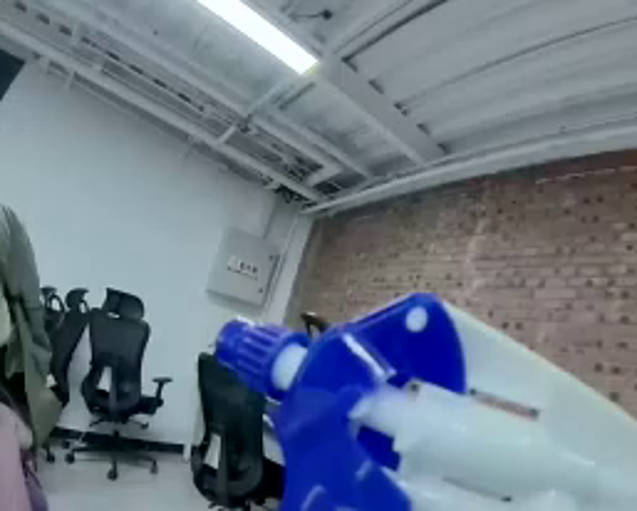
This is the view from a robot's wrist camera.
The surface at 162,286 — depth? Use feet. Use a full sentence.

Measured from the camera, the surface at 162,286 is 10.7 feet away.

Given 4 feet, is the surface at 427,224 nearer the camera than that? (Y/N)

N

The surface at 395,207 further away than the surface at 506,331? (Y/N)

Y

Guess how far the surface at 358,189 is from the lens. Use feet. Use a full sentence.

The surface at 358,189 has a depth from the camera of 10.3 feet.

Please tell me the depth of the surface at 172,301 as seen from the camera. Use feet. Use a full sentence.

The surface at 172,301 lies at roughly 10.8 feet from the camera.

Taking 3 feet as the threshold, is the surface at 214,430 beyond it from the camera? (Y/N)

Y

